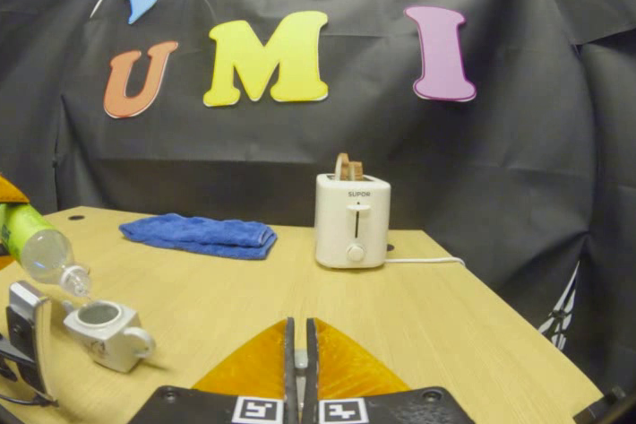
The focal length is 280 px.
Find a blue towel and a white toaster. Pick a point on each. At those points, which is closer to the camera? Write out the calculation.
Blue towel: pixel (236, 239), depth ≈ 53.9 cm
White toaster: pixel (352, 201), depth ≈ 44.7 cm
Comparison: 44.7 < 53.9
Closer: white toaster
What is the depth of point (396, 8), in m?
0.562
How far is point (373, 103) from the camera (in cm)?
61.6
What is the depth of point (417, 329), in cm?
27.4
